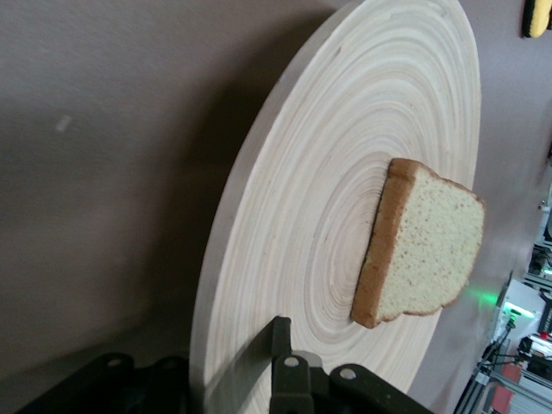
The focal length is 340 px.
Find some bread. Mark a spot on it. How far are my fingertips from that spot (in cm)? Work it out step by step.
Where the fingertips would meet: pixel (257, 337), depth ≈ 16.4 cm
Bread: pixel (426, 237), depth ≈ 22.4 cm
Forward = object depth - fingertip depth = 22.4 - 16.4 = 6.0 cm
Right of the fingertips ≈ 11.0 cm
Down from the fingertips ≈ -4.4 cm
Total distance = sqrt(forward^2 + right^2 + down^2) = sqrt(6.0^2 + 11.0^2 + (-4.4)^2) = 13.3 cm
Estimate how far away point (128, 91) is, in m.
0.104
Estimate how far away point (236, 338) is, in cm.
11.2
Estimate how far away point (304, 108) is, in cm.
11.2
